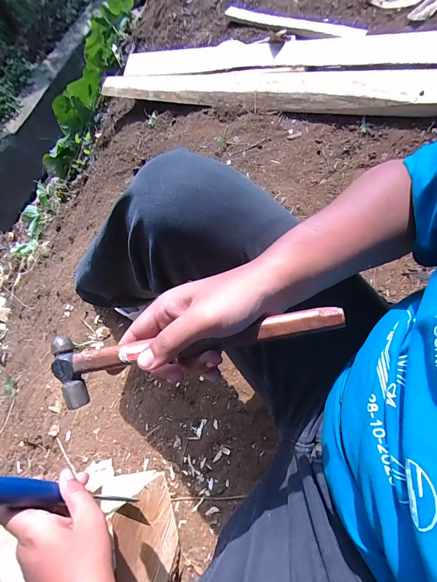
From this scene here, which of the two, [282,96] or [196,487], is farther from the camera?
[282,96]

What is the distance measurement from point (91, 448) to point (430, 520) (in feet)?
2.087

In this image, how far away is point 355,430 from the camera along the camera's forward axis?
280 millimetres

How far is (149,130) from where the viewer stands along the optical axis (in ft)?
3.226

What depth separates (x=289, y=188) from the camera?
2.345 feet

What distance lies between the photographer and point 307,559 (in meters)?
0.312

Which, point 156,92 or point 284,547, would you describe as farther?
point 156,92

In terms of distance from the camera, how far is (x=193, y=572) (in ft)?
1.718

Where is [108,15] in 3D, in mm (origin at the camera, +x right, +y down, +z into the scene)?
(-662, -1662, 1801)

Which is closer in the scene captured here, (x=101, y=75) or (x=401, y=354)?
(x=401, y=354)

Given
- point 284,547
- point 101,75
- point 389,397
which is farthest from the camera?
point 101,75

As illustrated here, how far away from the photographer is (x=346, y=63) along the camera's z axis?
78.6 cm

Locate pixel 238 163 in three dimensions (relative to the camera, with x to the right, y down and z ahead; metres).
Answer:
(0.052, -0.332, 0.778)

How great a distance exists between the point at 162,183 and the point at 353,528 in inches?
14.69

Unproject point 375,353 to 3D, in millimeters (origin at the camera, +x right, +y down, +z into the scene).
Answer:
(156, 63, 298)

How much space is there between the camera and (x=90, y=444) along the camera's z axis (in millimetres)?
649

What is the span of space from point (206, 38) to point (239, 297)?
48.06 inches

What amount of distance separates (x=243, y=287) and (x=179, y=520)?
545 millimetres

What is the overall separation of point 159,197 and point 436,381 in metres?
0.265

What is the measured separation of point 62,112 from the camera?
79.47 inches

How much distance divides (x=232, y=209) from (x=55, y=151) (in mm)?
2347

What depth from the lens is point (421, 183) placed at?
0.878ft

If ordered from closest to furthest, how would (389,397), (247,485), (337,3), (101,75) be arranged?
(389,397)
(247,485)
(337,3)
(101,75)
